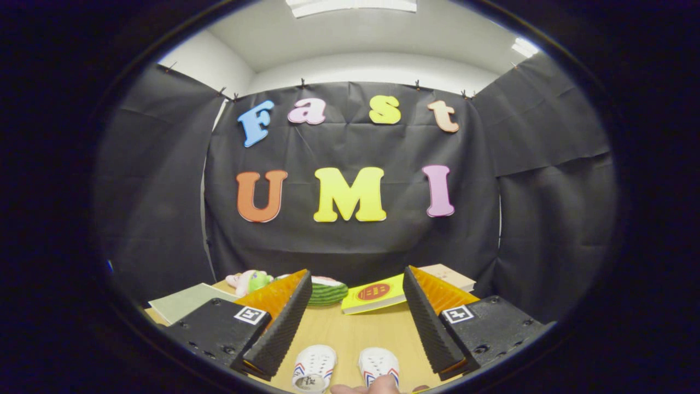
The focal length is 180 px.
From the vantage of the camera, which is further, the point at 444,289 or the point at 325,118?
the point at 325,118

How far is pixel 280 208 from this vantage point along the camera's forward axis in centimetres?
83.2

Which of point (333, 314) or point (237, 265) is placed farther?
point (237, 265)

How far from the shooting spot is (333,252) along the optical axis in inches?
31.74

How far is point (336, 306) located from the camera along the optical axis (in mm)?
575

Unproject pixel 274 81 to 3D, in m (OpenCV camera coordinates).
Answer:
(-0.613, -1.025, 0.934)

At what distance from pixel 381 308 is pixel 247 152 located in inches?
44.18

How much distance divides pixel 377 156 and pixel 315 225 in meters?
0.494

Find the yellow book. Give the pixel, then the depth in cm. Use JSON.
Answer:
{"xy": [373, 294], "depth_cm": 54.1}

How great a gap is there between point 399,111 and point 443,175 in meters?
0.480

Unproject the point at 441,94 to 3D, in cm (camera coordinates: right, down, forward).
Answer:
(56.9, -78.4, 85.0)

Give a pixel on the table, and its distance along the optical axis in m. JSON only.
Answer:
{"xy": [350, 329], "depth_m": 0.416}

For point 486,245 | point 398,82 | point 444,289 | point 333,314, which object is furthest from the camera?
point 398,82

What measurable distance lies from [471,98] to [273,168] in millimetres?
1390

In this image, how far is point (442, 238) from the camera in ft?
2.684

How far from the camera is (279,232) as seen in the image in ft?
2.689

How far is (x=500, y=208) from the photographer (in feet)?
2.430

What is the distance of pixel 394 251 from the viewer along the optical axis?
803mm

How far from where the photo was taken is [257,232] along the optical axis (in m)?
0.814
